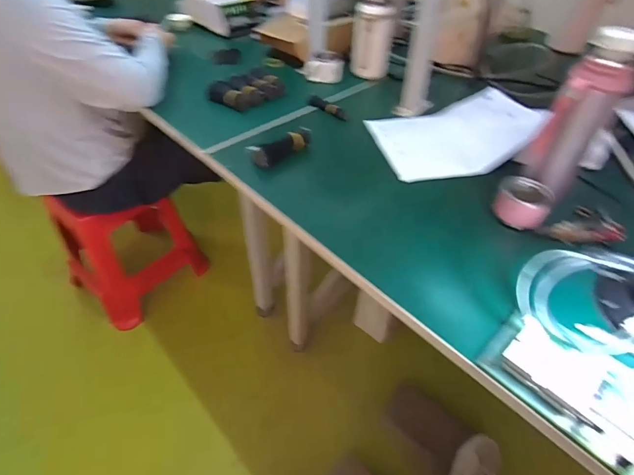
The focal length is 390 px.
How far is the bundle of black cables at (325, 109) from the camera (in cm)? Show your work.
Edge pixels: (309, 98), (346, 116)
Actual size ≈ 9.0 cm
Apparent size = √((346 − 309)² + (116 − 98)²) = 41 px
Distance = focal length × actual size ÷ apparent size = 390 × 9.0 ÷ 41 = 85.6 cm
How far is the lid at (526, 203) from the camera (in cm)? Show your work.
Edge pixels: (492, 202), (552, 202)
Actual size ≈ 9.3 cm
Apparent size = 552 − 492 = 60 px
Distance = focal length × actual size ÷ apparent size = 390 × 9.3 ÷ 60 = 60.5 cm
